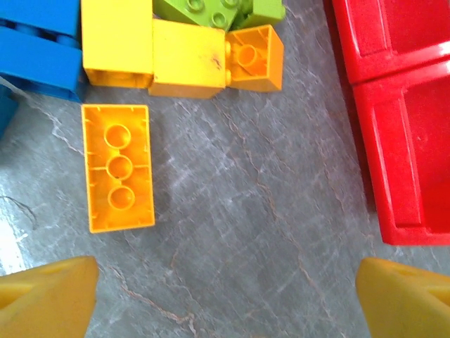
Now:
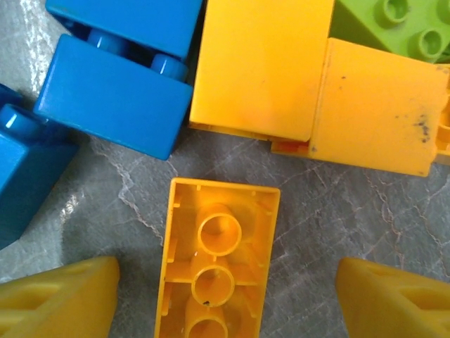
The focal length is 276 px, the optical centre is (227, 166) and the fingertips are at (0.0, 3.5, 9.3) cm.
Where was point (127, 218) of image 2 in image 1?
[61, 147]
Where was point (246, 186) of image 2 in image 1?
[127, 105]
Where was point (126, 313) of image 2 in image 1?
[71, 209]
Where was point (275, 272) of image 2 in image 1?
[167, 171]
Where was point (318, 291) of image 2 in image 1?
[198, 180]
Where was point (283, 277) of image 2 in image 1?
[173, 173]
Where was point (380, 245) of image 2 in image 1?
[233, 146]
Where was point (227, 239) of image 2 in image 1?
[124, 141]
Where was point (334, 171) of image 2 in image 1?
[193, 103]
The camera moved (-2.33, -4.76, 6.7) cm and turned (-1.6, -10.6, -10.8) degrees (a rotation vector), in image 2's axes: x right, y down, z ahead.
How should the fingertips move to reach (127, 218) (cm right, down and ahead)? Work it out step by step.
In image 1: (61, 147)
Lens distortion: small
Corrected for the turn = (61, 147) rotated by (1.6, 10.6, 10.8) degrees = (130, 117)
Parallax in y = 117 - 218 = -101 px
Pixels from centre = 117 - 166 = -49 px
Depth = (focal length * move down - pixels from centre * move ahead) / parallax = (276 * (-4.76) - (-49) * 6.7) / (-101) = (-1313.76 - (-328.3)) / (-101) = -985.46 / (-101) = 9.8 cm
Right of the camera = (x - centre x) * depth / focal length = (127 - 227) * 9.8 / 276 = -3.6 cm
Down from the camera = (y - centre y) * depth / focal length = (218 - 166) * 9.8 / 276 = 1.8 cm
Offset = (right, down, depth) - fingertips = (-3.6, 1.8, 9.8) - (0.0, 3.5, 9.3) = (-3.6, -1.7, 0.5) cm
If I closed now, would that point be between the fingertips? maybe
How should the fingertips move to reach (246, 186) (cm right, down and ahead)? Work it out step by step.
In image 1: (127, 105)
Lens distortion: small
Corrected for the turn = (127, 105) rotated by (1.6, 10.6, 10.8) degrees = (194, 87)
Parallax in y = 87 - 186 = -99 px
Pixels from centre = 87 - 166 = -79 px
Depth = (focal length * move down - pixels from centre * move ahead) / parallax = (276 * (-4.76) - (-79) * 6.7) / (-99) = (-1313.76 - (-529.3)) / (-99) = -784.46 / (-99) = 7.9 cm
Right of the camera = (x - centre x) * depth / focal length = (246 - 227) * 7.9 / 276 = 0.5 cm
Down from the camera = (y - centre y) * depth / focal length = (186 - 166) * 7.9 / 276 = 0.6 cm
Offset = (right, down, depth) - fingertips = (0.5, 0.6, 7.9) - (0.0, 3.5, 9.3) = (0.5, -2.9, -1.4) cm
If I closed now, would that point be between the fingertips? no
